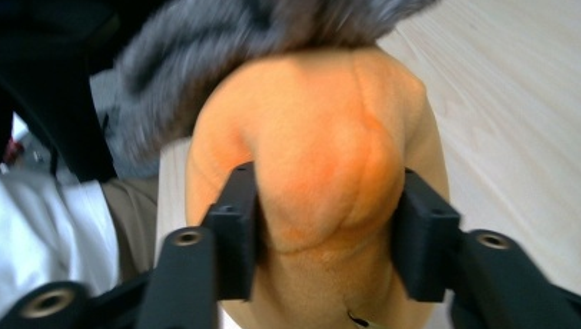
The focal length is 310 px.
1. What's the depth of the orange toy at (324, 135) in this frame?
73 mm
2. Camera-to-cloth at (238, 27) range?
104 mm
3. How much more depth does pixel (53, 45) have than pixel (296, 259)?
228 mm
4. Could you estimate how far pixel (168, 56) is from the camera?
119 mm
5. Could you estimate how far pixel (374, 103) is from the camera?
80 mm
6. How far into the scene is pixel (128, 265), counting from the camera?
290 mm
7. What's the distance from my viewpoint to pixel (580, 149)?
223 mm
